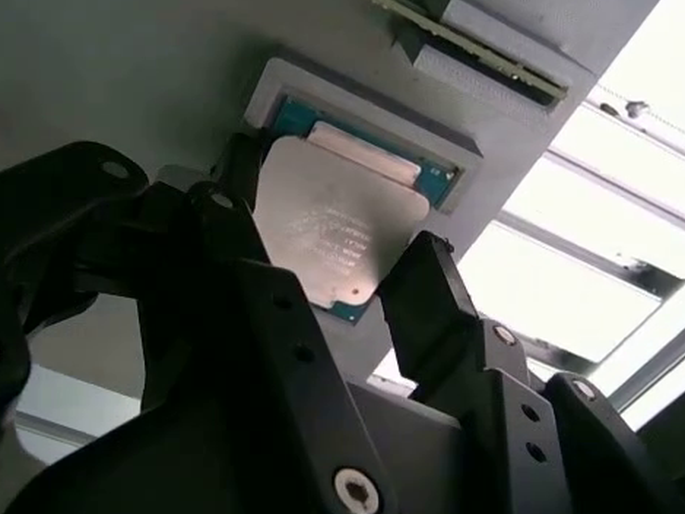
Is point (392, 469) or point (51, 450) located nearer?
point (392, 469)

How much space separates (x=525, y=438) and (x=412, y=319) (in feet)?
0.173

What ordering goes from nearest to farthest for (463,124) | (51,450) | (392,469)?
(392,469)
(463,124)
(51,450)

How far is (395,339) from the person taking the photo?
0.462 ft

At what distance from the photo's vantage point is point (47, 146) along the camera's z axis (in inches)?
5.79

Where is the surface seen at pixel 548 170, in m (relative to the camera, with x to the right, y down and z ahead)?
(0.057, -0.024, 0.166)

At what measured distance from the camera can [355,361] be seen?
7.26 inches

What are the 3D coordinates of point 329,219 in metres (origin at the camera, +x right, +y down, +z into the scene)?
(-0.004, -0.009, 0.146)

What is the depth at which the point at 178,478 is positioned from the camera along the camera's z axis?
63 mm

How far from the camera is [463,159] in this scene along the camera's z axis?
143mm

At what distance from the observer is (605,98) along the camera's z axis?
6.10 inches

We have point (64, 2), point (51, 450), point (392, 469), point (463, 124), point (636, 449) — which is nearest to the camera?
point (392, 469)

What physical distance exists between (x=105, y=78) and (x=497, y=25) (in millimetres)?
92

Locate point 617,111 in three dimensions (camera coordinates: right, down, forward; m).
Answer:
(0.072, -0.039, 0.157)

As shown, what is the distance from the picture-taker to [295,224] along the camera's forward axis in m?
0.146

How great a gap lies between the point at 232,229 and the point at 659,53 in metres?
0.119

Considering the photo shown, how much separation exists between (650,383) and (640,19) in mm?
133

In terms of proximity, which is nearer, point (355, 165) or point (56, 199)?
point (56, 199)

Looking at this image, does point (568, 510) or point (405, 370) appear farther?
point (405, 370)

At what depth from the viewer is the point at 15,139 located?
0.145 meters

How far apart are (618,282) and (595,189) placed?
0.036 m

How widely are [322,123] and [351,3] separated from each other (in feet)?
0.092

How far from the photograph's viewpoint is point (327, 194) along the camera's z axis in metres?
0.143
